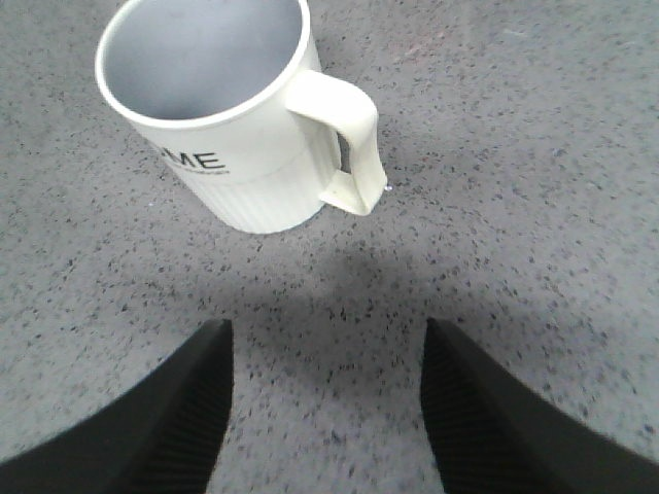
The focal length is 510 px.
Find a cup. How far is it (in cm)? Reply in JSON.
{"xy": [216, 79], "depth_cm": 23.4}
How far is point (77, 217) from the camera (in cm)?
28.2
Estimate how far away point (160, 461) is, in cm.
6.9
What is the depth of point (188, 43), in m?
0.216
